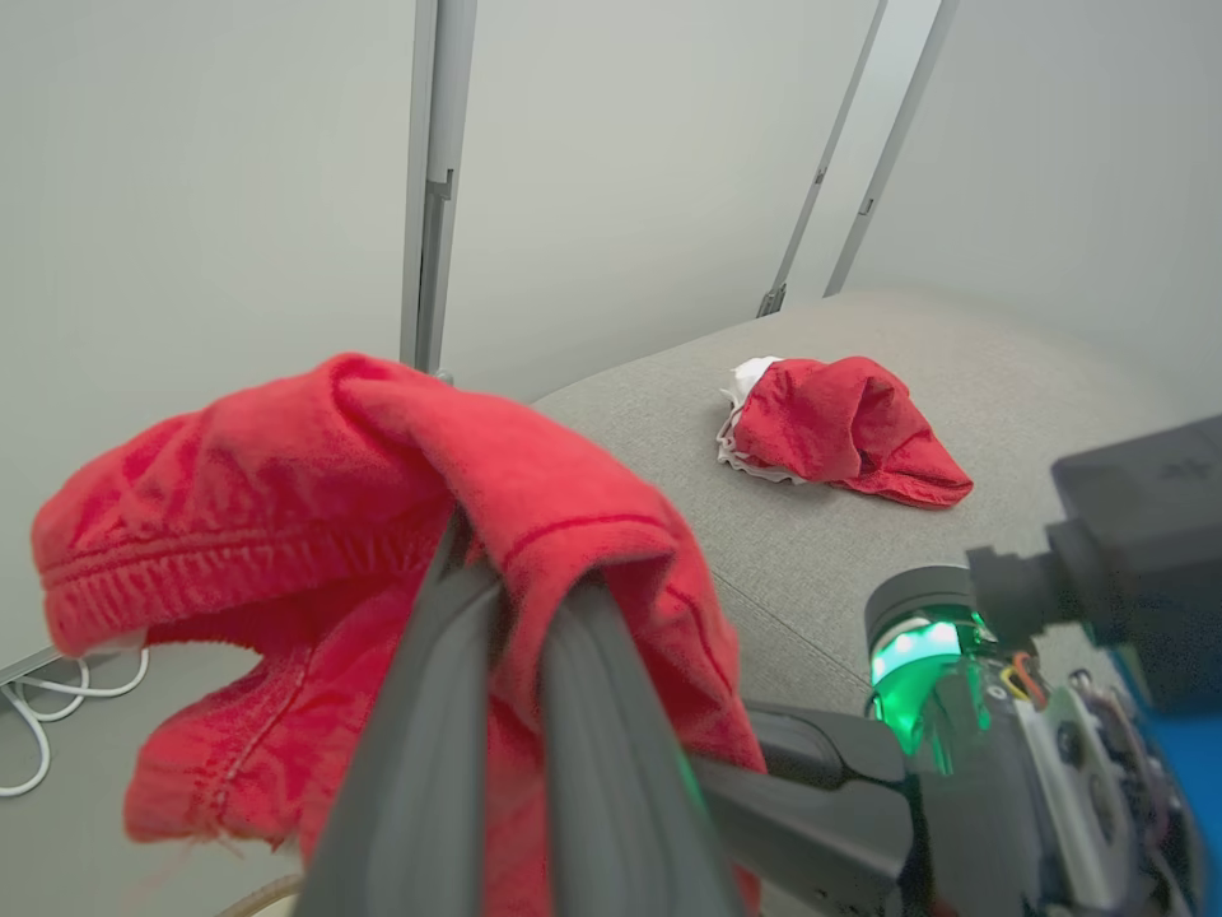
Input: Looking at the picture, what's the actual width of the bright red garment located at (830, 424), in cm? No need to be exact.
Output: I'd say 9 centimeters.
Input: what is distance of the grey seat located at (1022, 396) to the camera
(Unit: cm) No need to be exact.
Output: Roughly 71 centimeters.
